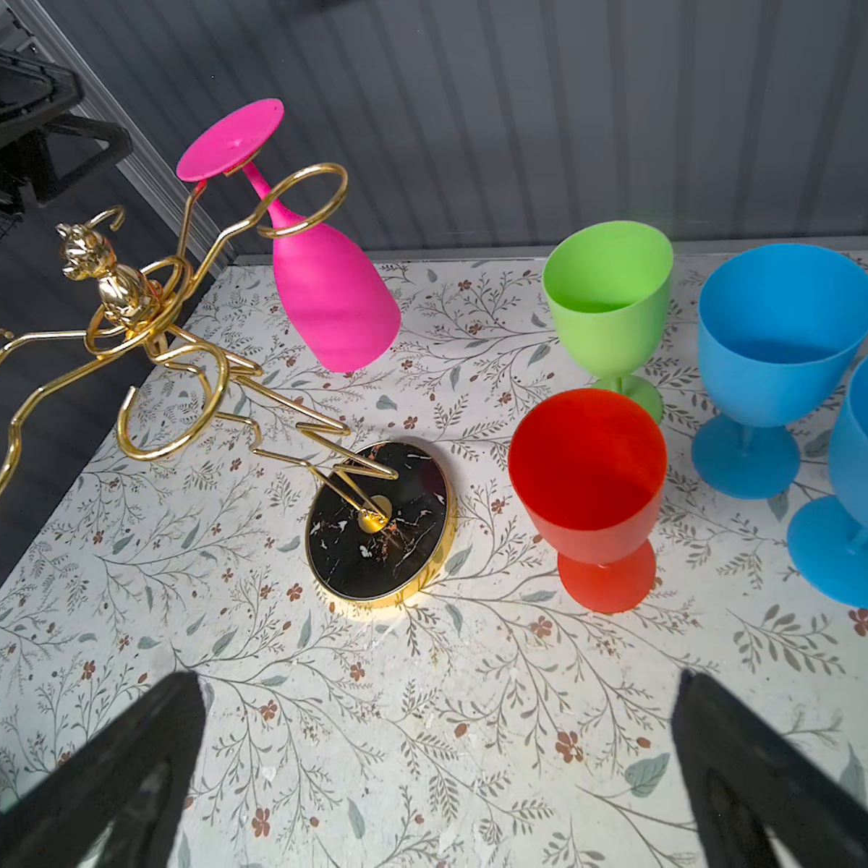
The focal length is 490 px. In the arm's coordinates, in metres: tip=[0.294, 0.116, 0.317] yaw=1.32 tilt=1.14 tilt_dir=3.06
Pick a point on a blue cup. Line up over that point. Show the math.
Blue cup: pixel (790, 302)
Where the gripper would land: (586, 776)
Error right in the picture ≈ 0.178 m
Error up in the picture ≈ 0.218 m
Picture right, in the arm's axes = (cos(yaw), sin(yaw)) = (cos(1.32), sin(1.32)) = (0.248, 0.969)
Picture up, in the arm's axes = (-sin(yaw), cos(yaw)) = (-0.969, 0.248)
Move = error right × picture right + error up × picture up = 0.178 × (0.248, 0.969) + 0.218 × (-0.969, 0.248) = (-0.167, 0.227) m
Target = tip + move = (0.294, 0.116) + (-0.167, 0.227) = (0.127, 0.343) m
Distance to move = √((-0.167)² + 0.227²) = 0.282 m
Lined up before moving (within 0.02 m)? 0.282 ≥ 0.02, so no
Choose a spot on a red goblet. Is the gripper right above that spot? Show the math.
Red goblet: pixel (587, 453)
Where the gripper would land: (586, 776)
Error right in the picture ≈ 0.042 m
Error up in the picture ≈ 0.154 m
Picture right, in the arm's axes = (cos(yaw), sin(yaw)) = (cos(1.32), sin(1.32)) = (0.248, 0.969)
Picture up, in the arm's axes = (-sin(yaw), cos(yaw)) = (-0.969, 0.248)
Move = error right × picture right + error up × picture up = 0.042 × (0.248, 0.969) + 0.154 × (-0.969, 0.248) = (-0.139, 0.079) m
Target = tip + move = (0.294, 0.116) + (-0.139, 0.079) = (0.155, 0.195) m
Distance to move = √((-0.139)² + 0.079²) = 0.160 m
Lined up (within 0.02 m)? 0.160 ≥ 0.02, so no
